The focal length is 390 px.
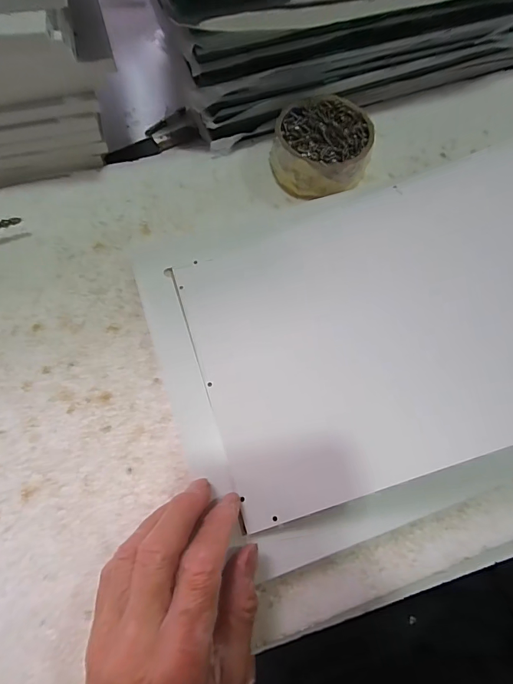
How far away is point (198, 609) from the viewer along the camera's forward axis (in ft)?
0.627

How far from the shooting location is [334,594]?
0.823 feet

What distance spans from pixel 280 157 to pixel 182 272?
5.23 inches

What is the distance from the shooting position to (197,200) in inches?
13.82

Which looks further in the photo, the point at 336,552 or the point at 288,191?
the point at 288,191

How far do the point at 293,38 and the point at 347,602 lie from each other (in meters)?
0.408

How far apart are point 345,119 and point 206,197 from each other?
13.9 centimetres

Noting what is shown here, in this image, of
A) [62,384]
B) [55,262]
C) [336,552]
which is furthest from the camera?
[55,262]

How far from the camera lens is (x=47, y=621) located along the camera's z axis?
24.3cm

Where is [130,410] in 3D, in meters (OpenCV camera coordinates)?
(-0.092, 0.049, 0.284)

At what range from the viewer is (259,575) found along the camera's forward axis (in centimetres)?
24.2

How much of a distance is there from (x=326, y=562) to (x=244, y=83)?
373mm

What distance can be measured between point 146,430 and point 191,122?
0.314 m

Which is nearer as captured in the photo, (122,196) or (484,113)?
(122,196)

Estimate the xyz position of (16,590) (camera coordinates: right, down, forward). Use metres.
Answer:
(-0.151, 0.156, 0.245)

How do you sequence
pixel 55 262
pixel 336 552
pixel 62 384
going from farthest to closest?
pixel 55 262 > pixel 62 384 > pixel 336 552

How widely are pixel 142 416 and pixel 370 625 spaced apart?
1.075 ft

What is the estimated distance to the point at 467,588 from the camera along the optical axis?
0.450 metres

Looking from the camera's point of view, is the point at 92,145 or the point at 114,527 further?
the point at 92,145

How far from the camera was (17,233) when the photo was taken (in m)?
0.332

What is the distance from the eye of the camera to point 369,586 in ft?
0.827

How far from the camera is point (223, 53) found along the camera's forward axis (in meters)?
0.294

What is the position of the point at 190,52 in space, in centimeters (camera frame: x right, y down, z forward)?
(-4.9, -21.5, 29.0)
